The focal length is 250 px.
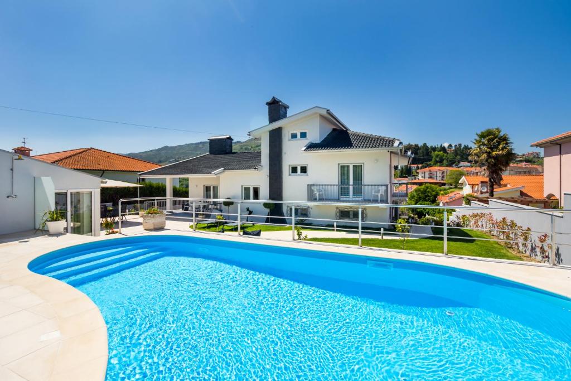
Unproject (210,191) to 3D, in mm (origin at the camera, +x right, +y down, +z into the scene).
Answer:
(-6613, 98, 22328)

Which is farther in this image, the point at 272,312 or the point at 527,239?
the point at 527,239

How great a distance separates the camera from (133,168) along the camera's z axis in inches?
1067

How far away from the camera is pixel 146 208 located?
18.8 metres

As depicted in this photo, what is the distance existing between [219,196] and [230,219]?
12.8ft

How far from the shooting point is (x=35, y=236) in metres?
8.41

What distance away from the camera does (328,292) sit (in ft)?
18.9

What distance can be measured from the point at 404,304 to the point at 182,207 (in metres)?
20.8

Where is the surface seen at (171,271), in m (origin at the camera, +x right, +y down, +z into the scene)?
(-3.08, 2.20, 6.83)

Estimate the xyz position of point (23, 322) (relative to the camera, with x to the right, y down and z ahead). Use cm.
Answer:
(-343, 173, 332)

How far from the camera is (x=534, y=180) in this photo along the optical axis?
32406mm

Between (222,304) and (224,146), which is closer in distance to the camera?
(222,304)

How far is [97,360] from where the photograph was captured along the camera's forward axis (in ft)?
8.71

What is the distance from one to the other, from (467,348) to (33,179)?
528 inches

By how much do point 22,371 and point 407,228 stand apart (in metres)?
14.7

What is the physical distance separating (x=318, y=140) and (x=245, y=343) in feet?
52.3

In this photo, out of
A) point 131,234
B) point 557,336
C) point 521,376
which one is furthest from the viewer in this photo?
point 131,234

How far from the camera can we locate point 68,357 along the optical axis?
8.73 feet

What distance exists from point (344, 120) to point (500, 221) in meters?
16.9

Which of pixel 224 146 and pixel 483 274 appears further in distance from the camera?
pixel 224 146

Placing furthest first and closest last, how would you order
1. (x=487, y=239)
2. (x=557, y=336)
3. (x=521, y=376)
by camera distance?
(x=487, y=239) > (x=557, y=336) > (x=521, y=376)

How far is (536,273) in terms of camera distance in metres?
5.41

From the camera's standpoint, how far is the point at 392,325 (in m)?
4.43
